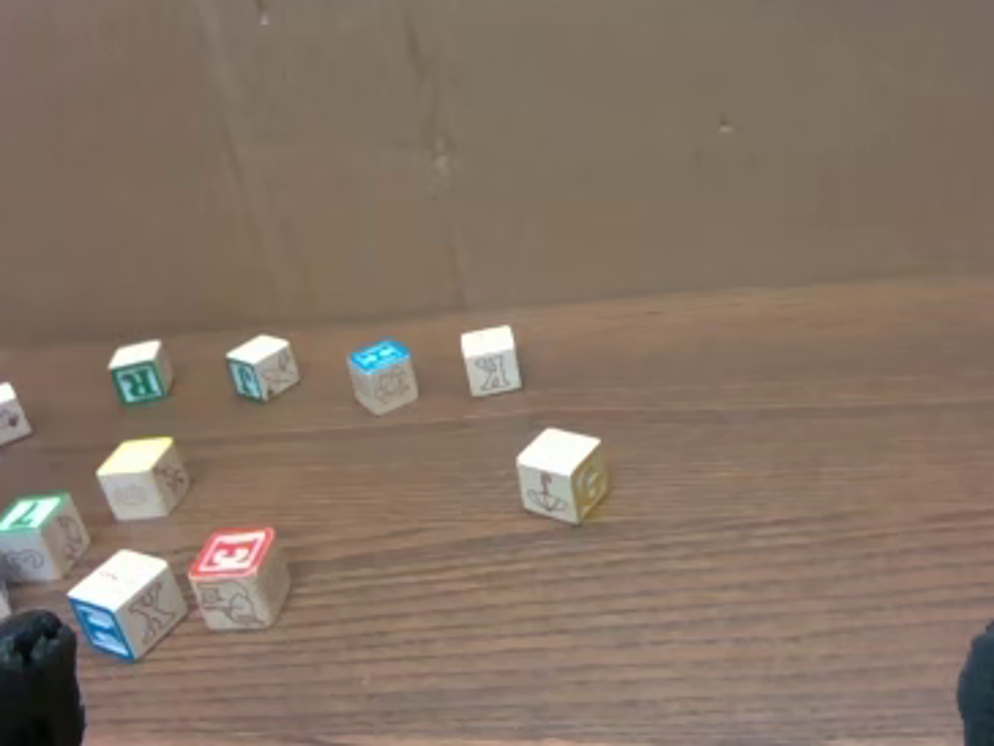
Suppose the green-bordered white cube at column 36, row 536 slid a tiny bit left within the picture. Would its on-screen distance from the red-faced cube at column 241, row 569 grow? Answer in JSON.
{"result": "yes"}
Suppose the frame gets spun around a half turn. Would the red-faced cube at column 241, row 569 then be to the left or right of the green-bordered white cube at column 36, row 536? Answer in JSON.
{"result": "left"}
